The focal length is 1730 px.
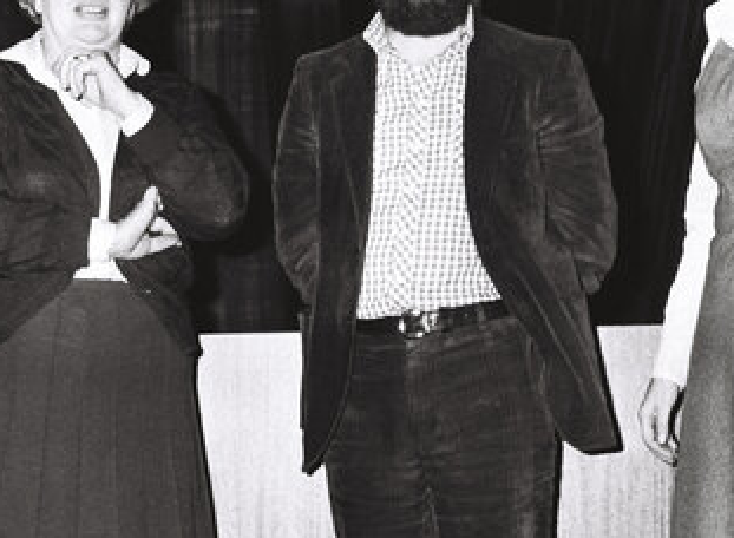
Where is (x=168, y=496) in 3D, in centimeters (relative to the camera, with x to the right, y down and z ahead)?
(-32, 36, 274)

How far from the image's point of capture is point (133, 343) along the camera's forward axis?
273 centimetres

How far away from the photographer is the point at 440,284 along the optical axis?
2752 mm

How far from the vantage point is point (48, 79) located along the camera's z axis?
277cm

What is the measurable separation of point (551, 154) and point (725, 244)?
322mm

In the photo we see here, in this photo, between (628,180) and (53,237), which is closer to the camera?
(53,237)

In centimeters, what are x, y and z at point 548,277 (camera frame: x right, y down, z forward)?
(28, 1, 271)

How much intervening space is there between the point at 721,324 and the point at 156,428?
919 millimetres

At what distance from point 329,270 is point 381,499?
1.25ft

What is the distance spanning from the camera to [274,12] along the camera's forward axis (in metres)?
4.98

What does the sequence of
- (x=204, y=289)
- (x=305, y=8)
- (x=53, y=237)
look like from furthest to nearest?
1. (x=305, y=8)
2. (x=204, y=289)
3. (x=53, y=237)

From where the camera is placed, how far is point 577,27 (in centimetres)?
554

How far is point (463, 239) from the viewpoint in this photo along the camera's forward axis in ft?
9.07

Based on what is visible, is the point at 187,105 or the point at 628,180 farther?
the point at 628,180

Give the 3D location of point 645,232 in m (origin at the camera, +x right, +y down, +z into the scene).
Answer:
(0.86, -0.11, 5.47)

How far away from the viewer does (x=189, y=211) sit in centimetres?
276

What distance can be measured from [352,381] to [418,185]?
332mm

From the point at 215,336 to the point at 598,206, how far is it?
939 mm

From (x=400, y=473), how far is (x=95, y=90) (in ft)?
2.55

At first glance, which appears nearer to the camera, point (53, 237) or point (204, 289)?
point (53, 237)

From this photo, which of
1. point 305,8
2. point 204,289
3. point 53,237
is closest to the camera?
point 53,237

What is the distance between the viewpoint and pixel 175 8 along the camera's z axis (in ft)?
16.7

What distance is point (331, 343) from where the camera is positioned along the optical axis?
2774mm
